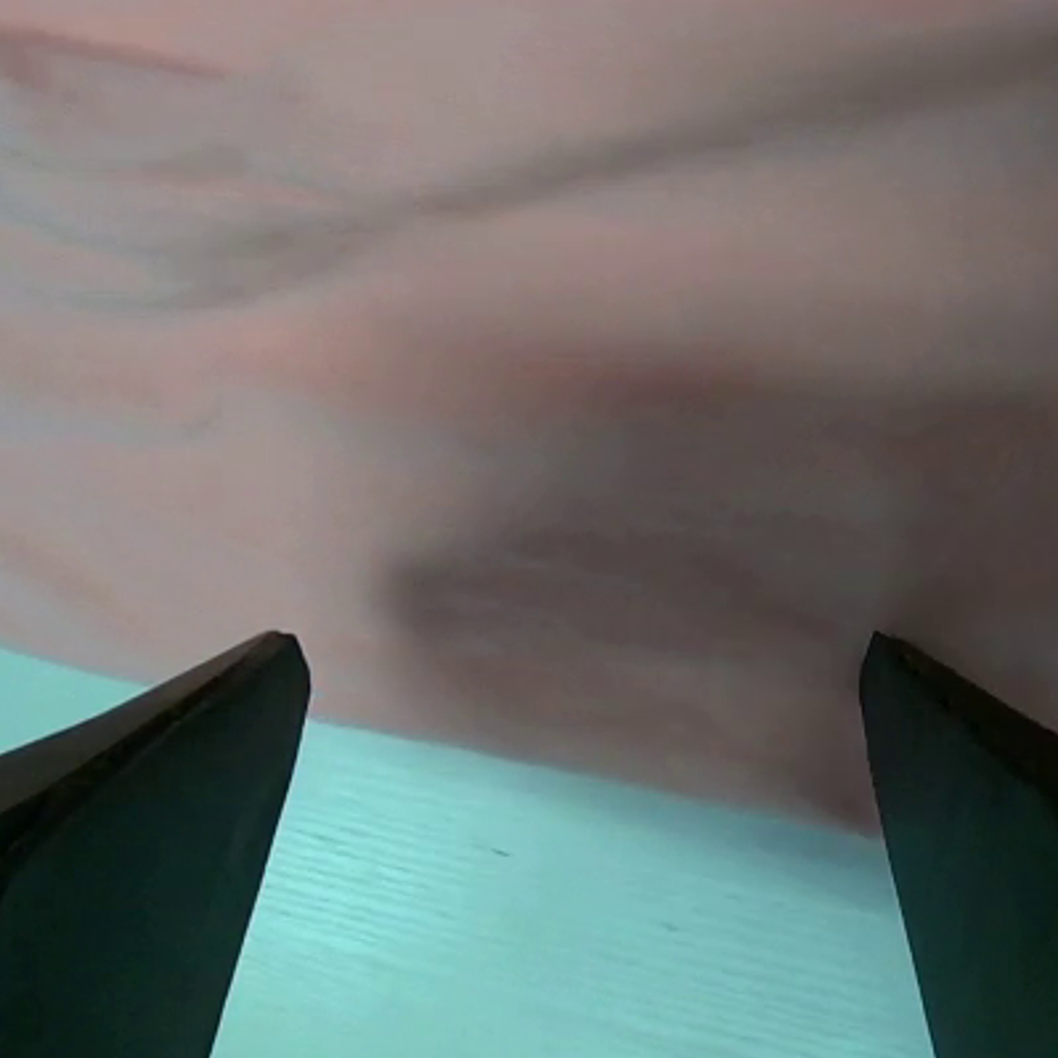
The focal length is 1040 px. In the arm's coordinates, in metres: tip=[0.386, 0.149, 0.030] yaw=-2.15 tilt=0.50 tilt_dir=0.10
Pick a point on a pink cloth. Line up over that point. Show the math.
Pink cloth: pixel (568, 303)
Where the gripper would land: (625, 594)
Gap right in the image ≈ -0.008 m
Gap up in the image ≈ 0.046 m
Image right, in the arm's axes = (cos(yaw), sin(yaw)) = (cos(-2.15), sin(-2.15)) = (-0.547, -0.837)
Image up, in the arm's axes = (-sin(yaw), cos(yaw)) = (0.837, -0.547)
Move = gap right × image right + gap up × image up = -0.008 × (-0.547, -0.837) + 0.046 × (0.837, -0.547) = (0.043, -0.018) m
New position = tip + move = (0.386, 0.149) + (0.043, -0.018) = (0.429, 0.131) m
Length of the move = √(0.043² + (-0.018)²) = 0.047 m
Lined up before moving (within 0.02 m)? 0.047 ≥ 0.02, so no
